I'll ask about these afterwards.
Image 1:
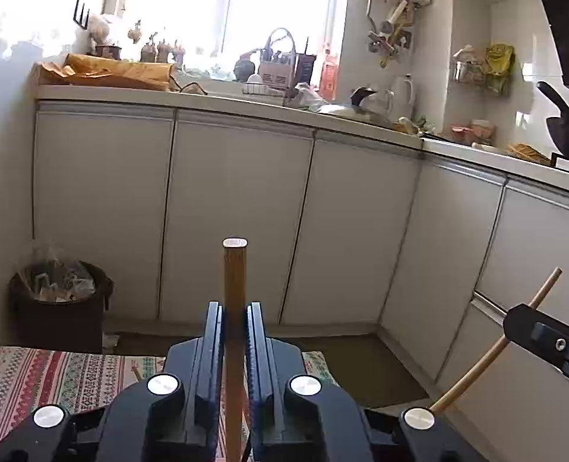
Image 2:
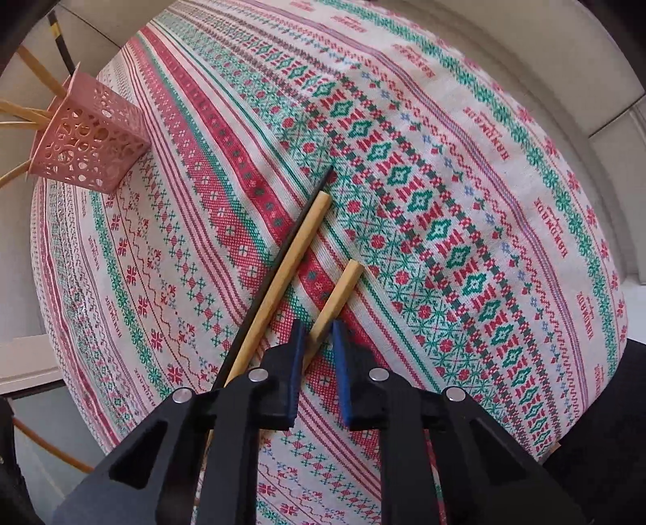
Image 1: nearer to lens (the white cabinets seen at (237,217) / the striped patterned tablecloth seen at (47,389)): striped patterned tablecloth
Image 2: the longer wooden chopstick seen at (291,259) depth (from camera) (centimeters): 13
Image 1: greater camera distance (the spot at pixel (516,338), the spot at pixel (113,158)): spot at pixel (113,158)
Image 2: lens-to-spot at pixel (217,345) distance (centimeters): 14
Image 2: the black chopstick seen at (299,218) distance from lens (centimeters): 13
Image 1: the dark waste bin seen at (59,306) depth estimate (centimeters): 71
